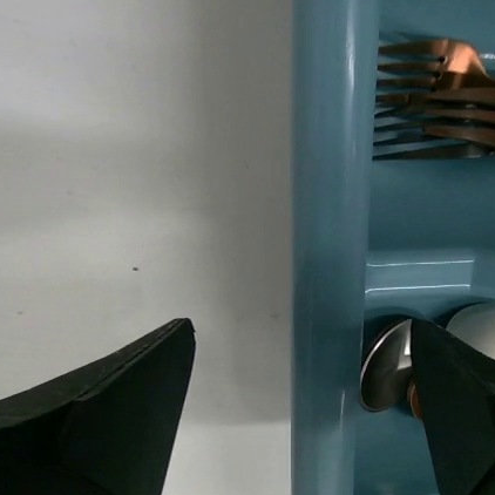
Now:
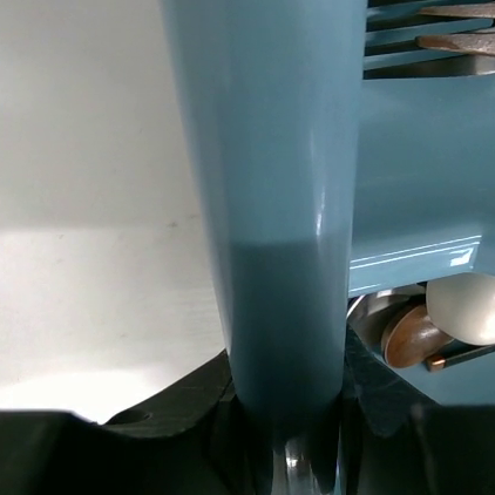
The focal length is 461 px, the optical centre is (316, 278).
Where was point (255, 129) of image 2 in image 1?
[356, 208]
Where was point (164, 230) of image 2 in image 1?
[260, 322]
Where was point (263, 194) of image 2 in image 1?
[356, 238]
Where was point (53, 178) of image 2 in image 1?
[198, 277]
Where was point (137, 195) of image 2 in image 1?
[247, 294]
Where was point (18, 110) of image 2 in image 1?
[192, 233]
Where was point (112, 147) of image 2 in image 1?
[239, 260]
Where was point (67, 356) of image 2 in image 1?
hidden
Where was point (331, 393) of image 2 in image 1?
on the gripper
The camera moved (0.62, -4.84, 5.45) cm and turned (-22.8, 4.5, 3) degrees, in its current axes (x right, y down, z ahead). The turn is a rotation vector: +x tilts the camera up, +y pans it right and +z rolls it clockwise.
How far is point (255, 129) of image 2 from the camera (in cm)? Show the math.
Match in image 1: (356, 208)
Lens distortion: small
Corrected for the turn = (356, 208) rotated by (22.8, -4.5, -3) degrees = (313, -5)
Disparity in y = -5 - 129 = -134 px
Pixels from centre = -5 - 278 = -283 px
Depth = (focal length · move down - pixels from centre · move ahead) / disparity = (461 · (-4.84) - (-283) · 5.45) / (-134) = (-2231.24 - (-1542.35)) / (-134) = -688.89 / (-134) = 5.1 cm
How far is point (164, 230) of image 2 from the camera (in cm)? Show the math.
Match in image 1: (260, 322)
Lens distortion: small
Corrected for the turn = (260, 322) rotated by (22.8, -4.5, -3) degrees = (217, 137)
Disparity in y = 137 - 230 = -93 px
Pixels from centre = 137 - 278 = -141 px
Depth = (focal length · move down - pixels from centre · move ahead) / disparity = (461 · (-4.84) - (-141) · 5.45) / (-93) = (-2231.24 - (-768.45)) / (-93) = -1462.79 / (-93) = 15.7 cm
